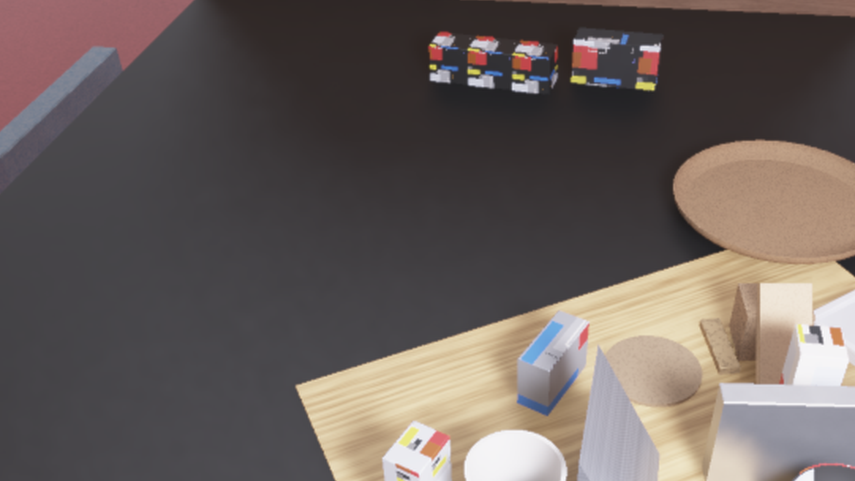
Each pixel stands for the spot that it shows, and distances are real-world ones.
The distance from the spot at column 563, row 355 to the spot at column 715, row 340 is 16.5 cm.
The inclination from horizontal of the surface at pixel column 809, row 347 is 1°.
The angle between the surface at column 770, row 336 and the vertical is 40°.
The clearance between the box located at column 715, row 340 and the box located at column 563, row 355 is 11.6 cm.
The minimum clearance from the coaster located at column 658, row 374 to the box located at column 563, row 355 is 1.5 cm.
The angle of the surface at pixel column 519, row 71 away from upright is 0°.
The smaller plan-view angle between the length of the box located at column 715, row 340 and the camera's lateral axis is 87°.
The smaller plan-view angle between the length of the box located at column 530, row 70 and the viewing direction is 69°.
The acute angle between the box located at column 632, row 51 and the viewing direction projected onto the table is 71°.
